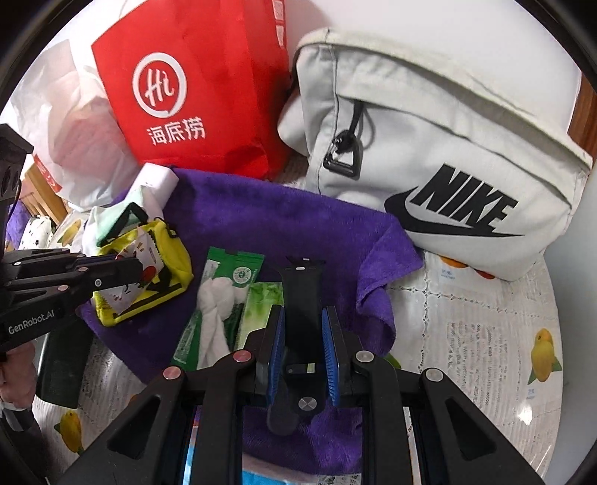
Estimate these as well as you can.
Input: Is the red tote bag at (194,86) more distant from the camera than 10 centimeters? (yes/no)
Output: yes
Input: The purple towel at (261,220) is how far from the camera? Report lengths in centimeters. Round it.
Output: 23 centimeters
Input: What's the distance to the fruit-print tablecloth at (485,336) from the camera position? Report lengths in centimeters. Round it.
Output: 15 centimeters
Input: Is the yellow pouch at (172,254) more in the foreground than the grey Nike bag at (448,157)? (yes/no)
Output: no
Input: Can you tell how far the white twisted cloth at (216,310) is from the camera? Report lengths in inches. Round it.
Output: 6 inches
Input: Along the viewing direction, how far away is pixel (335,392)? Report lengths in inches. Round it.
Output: 3 inches
